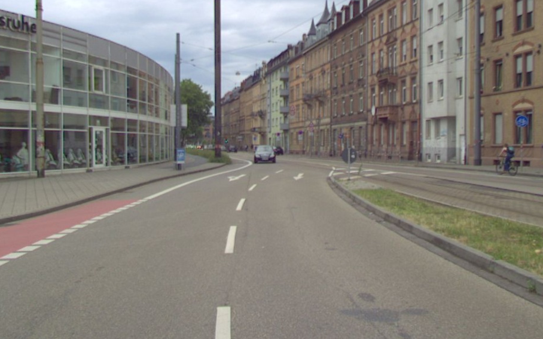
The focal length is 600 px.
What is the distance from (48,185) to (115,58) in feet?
43.0

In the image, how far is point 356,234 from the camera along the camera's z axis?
9.88 meters

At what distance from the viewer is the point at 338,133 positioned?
71077 millimetres

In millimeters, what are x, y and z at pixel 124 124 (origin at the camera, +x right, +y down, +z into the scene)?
(-8785, -2655, 35207)

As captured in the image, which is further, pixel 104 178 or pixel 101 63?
pixel 101 63

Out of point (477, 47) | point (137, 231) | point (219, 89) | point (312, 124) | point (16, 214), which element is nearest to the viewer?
point (137, 231)

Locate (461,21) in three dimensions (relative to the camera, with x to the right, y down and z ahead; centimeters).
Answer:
(1342, -1021, 4257)

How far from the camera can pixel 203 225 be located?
1158cm

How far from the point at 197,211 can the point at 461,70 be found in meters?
33.1

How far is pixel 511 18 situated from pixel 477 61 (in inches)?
134

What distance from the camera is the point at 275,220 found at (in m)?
12.3

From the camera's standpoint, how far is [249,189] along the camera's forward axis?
832 inches

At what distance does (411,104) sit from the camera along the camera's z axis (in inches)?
2004

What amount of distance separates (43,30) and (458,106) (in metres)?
28.8

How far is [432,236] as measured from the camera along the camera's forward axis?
9025 mm

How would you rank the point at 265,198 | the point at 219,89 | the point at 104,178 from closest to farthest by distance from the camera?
the point at 265,198 < the point at 104,178 < the point at 219,89

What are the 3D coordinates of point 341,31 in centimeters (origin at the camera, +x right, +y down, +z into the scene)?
(807, -1563, 6938)

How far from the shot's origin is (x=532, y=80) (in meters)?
34.6

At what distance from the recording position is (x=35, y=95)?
27871mm

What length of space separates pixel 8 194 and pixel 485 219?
48.7ft

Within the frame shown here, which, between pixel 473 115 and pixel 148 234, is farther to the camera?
pixel 473 115

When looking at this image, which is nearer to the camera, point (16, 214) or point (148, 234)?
point (148, 234)

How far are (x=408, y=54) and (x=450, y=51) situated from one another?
8218mm
